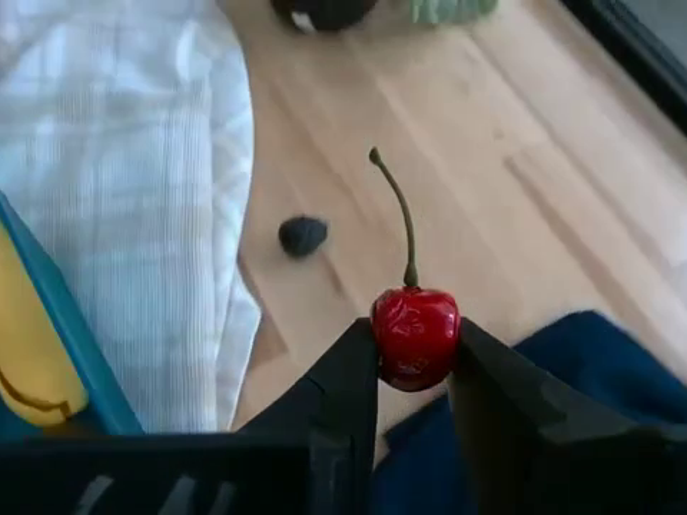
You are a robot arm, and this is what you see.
Which object has the greater depth, the glossy red cherry seen at (417, 332) or the dark berry seen at (302, 236)?
[A] the glossy red cherry
[B] the dark berry
Answer: B
How far does the camera sit from the point at (554, 341)?
[A] 2.8 inches
[B] 9.6 inches
[C] 5.2 inches
[D] 17.8 inches
Answer: B
is the point at (497, 216) closer than 21 inches to the camera
[A] Yes
[B] No
Answer: A
the point at (473, 105) further than 6.2 inches from cam
[A] Yes
[B] No
Answer: A
